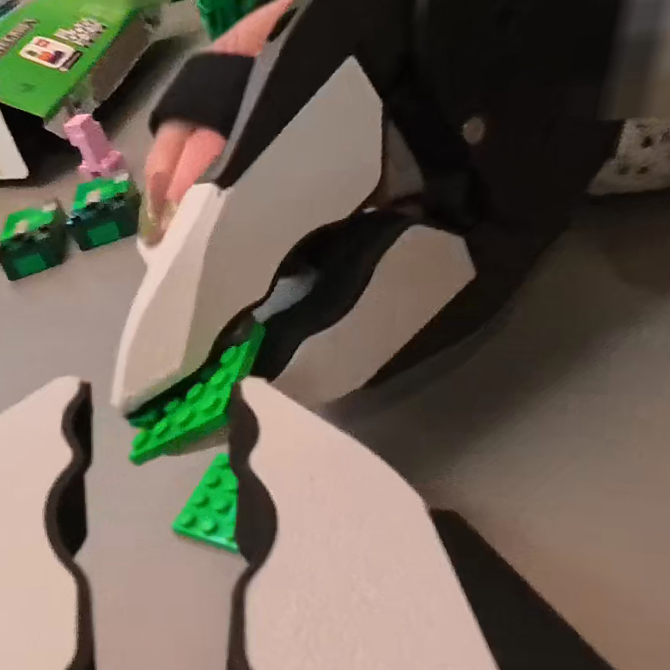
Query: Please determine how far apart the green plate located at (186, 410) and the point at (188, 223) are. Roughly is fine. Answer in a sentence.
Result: distance from the green plate located at (186, 410) to the point at (188, 223) is roughly 41 mm
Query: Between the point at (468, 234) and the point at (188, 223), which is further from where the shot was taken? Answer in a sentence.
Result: Of the point at (188, 223) and the point at (468, 234), the more remote from the camera is the point at (468, 234).
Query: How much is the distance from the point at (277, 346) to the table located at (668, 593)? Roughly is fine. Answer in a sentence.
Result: Taking depth into account, the point at (277, 346) and the table located at (668, 593) are 102 mm apart.
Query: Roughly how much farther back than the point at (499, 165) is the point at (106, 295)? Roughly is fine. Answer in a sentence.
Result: The distance from the camera to the point at (106, 295) exceeds that to the point at (499, 165) by 129 mm.
